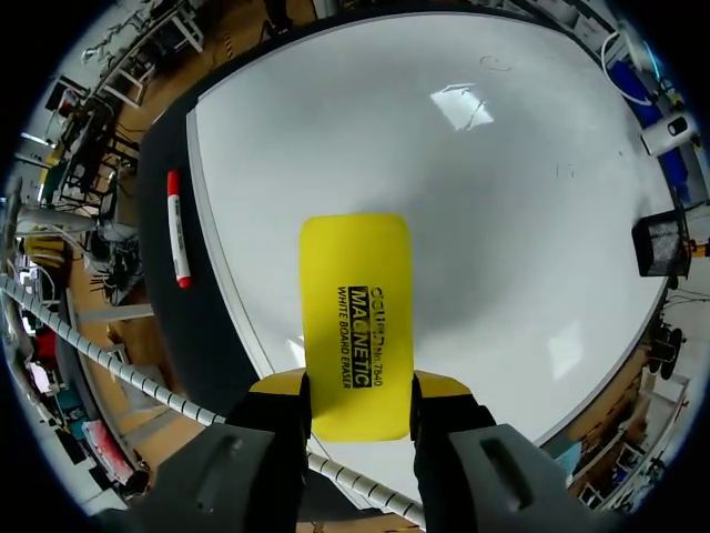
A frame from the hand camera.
[INFO] the yellow eraser est. width: 4 cm
[INFO] less depth (the marker vs the yellow eraser): the yellow eraser
